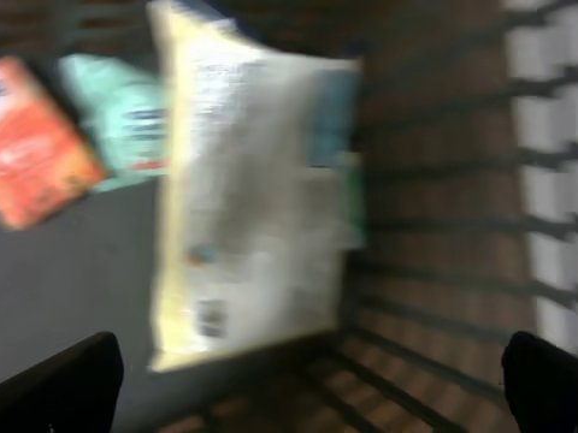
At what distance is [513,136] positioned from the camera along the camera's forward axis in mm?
200

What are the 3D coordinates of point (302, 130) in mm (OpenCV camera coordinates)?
(10, -63, 287)

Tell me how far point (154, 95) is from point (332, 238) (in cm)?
16.7

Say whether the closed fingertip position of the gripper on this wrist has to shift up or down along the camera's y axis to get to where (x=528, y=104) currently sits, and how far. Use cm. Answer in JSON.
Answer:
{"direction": "up", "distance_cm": 9.1}

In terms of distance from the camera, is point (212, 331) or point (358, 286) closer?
point (212, 331)

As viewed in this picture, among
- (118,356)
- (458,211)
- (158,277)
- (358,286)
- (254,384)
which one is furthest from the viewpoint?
(358,286)

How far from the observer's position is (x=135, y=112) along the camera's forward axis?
22.4 centimetres

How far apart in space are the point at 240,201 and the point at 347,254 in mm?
102

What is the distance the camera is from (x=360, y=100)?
286 mm

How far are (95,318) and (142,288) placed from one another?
0.031 metres

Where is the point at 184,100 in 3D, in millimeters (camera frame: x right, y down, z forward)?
(-62, -70, 237)

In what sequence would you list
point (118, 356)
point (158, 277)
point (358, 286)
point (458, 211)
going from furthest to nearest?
1. point (358, 286)
2. point (158, 277)
3. point (458, 211)
4. point (118, 356)

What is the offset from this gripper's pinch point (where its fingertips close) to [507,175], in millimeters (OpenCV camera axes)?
(116, -57, 112)

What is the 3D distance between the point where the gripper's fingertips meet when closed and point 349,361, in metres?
0.209

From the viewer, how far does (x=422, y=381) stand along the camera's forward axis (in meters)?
0.247

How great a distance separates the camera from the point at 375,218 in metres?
0.298

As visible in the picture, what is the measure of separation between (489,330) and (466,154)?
0.107 meters

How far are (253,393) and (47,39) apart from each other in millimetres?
247

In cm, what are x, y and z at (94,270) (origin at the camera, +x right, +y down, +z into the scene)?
(-11.8, 3.2, 24.2)

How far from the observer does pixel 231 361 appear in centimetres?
28.1

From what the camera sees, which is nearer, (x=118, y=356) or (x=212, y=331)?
(x=118, y=356)

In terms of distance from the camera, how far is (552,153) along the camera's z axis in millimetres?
186

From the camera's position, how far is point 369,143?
290mm

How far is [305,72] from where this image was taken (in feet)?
0.896

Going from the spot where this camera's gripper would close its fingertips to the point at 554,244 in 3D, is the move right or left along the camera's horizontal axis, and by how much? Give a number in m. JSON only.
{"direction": "right", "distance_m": 0.132}

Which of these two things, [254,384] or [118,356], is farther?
[254,384]

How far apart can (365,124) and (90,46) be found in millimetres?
181
